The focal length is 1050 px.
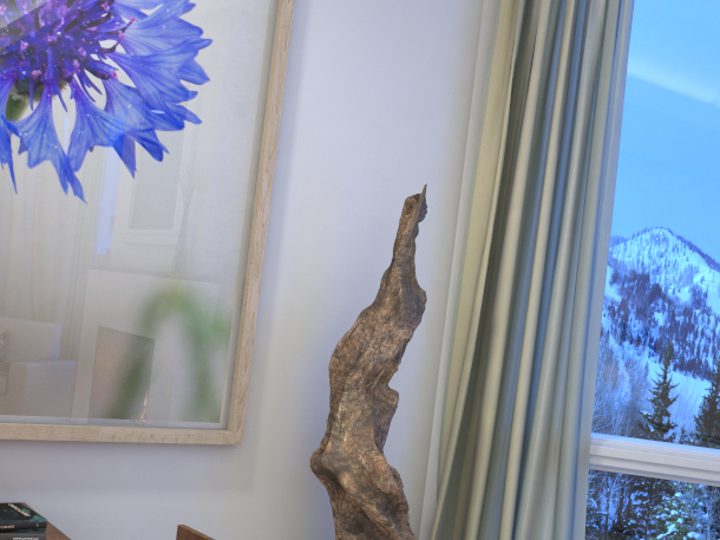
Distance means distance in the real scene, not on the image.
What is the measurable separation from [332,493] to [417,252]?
673 mm

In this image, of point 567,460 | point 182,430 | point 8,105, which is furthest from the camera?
point 567,460

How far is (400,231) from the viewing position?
247 cm

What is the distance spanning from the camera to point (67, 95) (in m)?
2.21

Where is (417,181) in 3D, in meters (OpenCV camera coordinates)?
(0.15, -0.23, 2.71)

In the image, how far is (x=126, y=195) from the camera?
2288 millimetres

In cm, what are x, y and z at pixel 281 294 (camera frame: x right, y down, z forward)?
(-19, 6, 251)

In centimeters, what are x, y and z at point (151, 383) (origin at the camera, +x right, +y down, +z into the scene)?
(-46, 25, 233)

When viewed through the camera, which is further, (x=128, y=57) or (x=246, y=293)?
(x=246, y=293)

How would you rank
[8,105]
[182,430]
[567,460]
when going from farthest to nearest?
[567,460] → [182,430] → [8,105]

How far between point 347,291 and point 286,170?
1.11 ft

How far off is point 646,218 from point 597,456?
65 cm

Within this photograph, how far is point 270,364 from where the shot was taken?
250 cm

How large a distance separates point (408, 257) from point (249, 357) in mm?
441

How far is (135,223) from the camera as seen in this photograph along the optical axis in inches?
90.6

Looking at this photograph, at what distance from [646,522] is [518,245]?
80cm

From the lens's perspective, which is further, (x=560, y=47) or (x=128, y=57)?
(x=560, y=47)

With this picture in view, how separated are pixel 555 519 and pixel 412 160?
993 mm

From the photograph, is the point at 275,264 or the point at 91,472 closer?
the point at 91,472

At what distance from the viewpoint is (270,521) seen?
252cm

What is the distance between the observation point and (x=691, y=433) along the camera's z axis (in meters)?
2.72

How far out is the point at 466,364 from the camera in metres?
2.68

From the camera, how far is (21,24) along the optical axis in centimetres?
216
